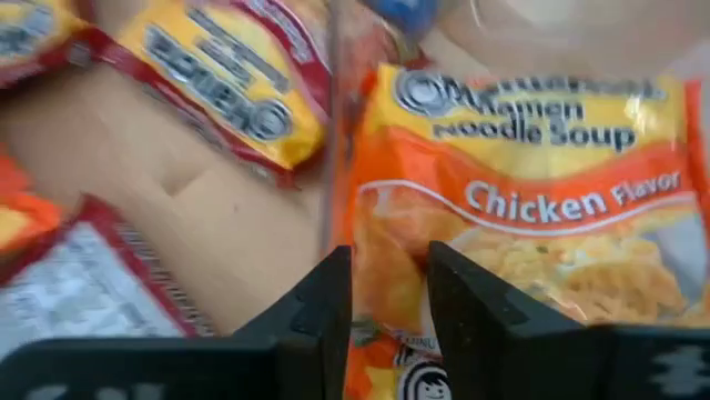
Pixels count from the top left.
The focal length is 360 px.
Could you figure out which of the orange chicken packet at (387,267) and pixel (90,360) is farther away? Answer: The orange chicken packet at (387,267).
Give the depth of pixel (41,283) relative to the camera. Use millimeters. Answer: ~151 mm.
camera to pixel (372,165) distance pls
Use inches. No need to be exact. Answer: ~5 in.
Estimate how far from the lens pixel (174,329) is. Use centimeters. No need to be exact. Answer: ~15 cm.
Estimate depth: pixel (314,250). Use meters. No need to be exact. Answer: ~0.18 m.
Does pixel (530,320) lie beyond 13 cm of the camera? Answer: No.
